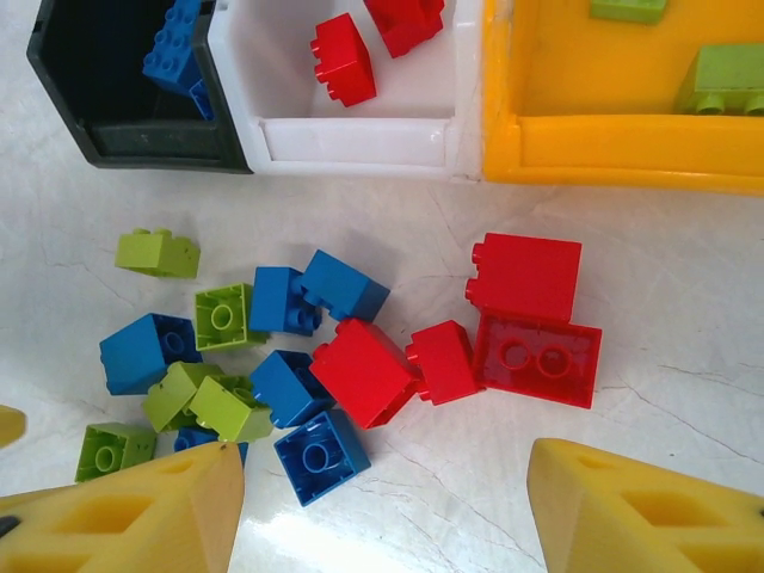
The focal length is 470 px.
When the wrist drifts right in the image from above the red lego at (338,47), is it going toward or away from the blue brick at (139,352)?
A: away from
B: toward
A: away from

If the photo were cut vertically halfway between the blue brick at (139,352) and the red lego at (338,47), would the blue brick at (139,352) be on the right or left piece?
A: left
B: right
A: left

